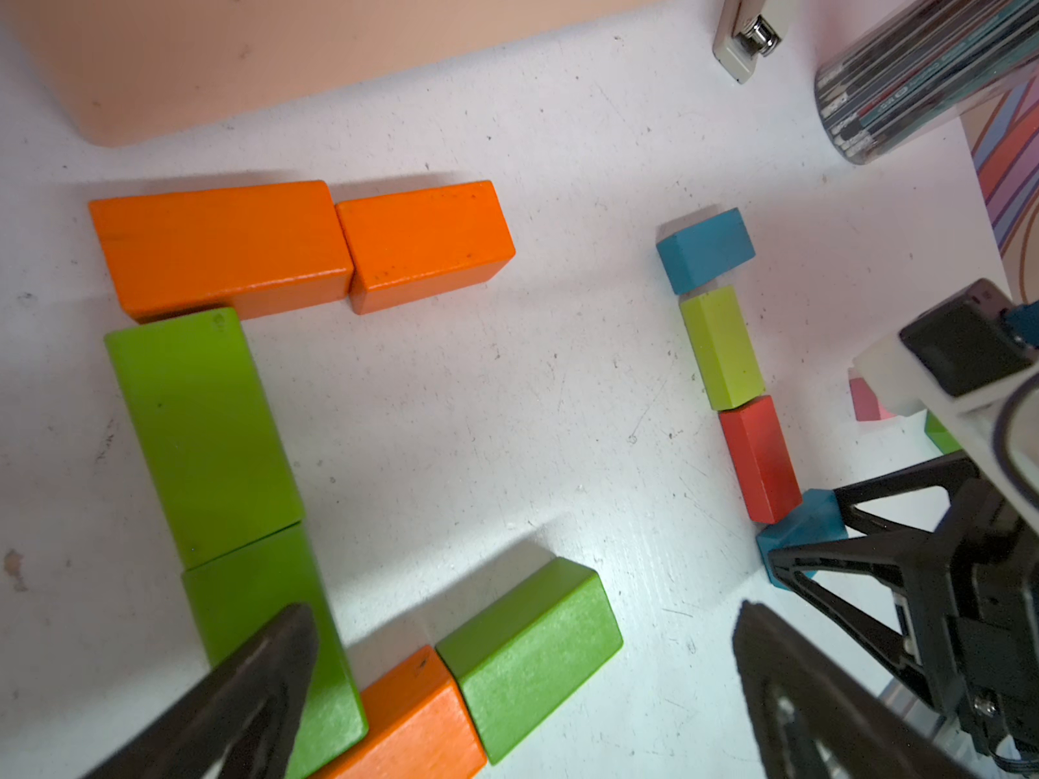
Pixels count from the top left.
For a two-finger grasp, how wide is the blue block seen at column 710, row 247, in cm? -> around 2.8 cm
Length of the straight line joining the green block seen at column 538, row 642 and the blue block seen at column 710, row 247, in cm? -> around 19.9 cm
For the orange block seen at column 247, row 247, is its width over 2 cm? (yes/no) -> yes
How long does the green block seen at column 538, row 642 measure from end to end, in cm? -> around 5.8 cm
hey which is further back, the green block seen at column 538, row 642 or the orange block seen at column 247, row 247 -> the green block
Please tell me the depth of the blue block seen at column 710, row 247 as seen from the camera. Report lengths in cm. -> around 23.4 cm
